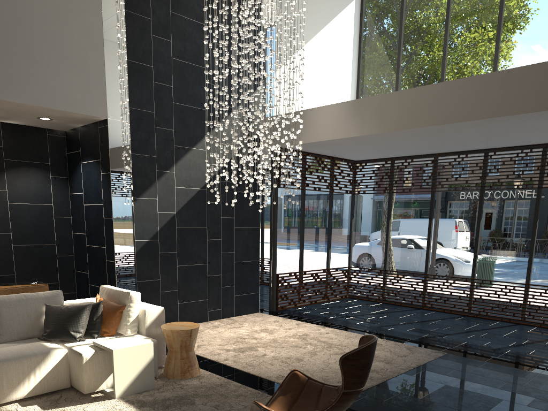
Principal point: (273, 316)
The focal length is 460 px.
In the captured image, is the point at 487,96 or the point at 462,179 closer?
the point at 487,96

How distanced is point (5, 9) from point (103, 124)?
1.42 metres

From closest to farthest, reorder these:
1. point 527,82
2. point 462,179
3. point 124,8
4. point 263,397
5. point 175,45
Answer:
1. point 263,397
2. point 527,82
3. point 124,8
4. point 175,45
5. point 462,179

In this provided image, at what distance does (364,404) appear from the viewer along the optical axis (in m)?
4.12

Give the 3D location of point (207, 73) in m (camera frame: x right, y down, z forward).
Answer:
(-0.82, -2.98, 5.66)

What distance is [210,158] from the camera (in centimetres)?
688

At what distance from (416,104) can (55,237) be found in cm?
532

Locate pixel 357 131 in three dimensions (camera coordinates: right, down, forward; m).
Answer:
(1.20, -2.64, 6.60)

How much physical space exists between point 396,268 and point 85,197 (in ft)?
18.7

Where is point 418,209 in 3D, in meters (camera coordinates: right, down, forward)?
(2.68, -1.98, 8.55)

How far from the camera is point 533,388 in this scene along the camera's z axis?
4.62m

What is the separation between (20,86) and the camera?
4.98 meters

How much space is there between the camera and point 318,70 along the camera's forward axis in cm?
825

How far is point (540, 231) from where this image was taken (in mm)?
7207

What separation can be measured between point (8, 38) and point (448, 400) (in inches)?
227

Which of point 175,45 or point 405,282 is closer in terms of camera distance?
point 175,45

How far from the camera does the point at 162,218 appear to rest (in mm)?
6462

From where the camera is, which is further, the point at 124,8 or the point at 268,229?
the point at 268,229

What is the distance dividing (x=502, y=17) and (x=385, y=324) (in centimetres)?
509

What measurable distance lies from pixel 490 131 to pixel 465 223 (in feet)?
6.96

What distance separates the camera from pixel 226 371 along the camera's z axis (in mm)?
4978

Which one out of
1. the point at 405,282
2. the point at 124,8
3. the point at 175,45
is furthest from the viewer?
the point at 405,282

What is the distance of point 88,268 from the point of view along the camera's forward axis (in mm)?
6653
